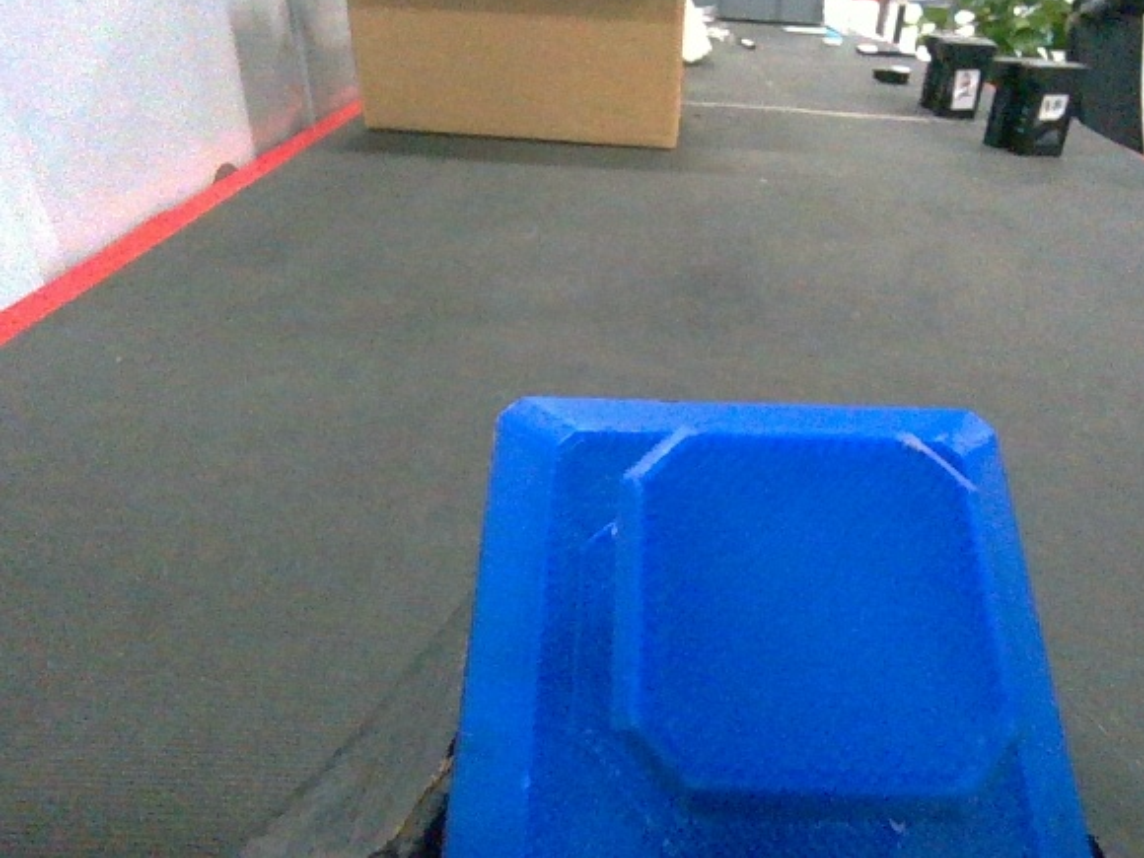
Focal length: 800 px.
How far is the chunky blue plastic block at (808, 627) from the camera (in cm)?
6.5
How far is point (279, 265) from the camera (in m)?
0.732
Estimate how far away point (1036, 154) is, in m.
1.266
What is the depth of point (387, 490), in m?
0.456
